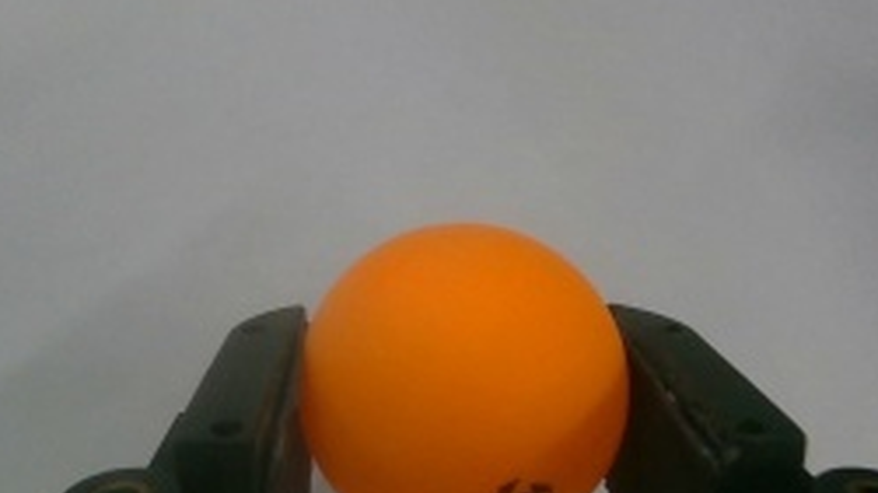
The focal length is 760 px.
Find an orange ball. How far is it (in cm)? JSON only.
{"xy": [466, 365], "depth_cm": 6.8}
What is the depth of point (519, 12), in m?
0.223
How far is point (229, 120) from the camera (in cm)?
17.4
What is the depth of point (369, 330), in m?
0.073
